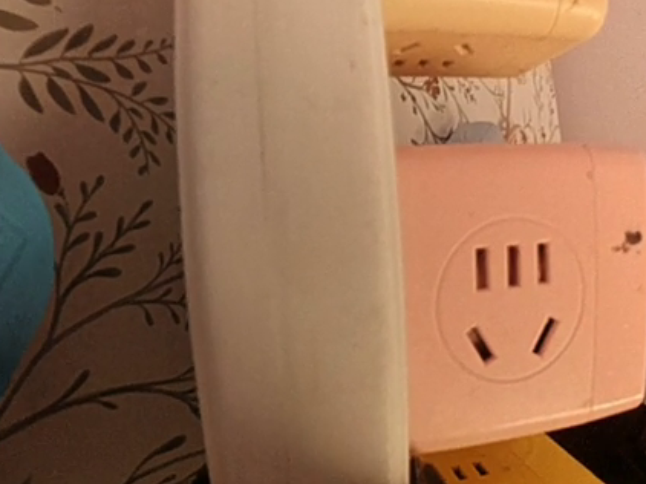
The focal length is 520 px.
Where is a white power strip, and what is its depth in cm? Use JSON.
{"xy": [283, 114], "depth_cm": 7.3}
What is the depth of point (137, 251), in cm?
11.9
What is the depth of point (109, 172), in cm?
11.3
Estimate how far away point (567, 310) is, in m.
0.093
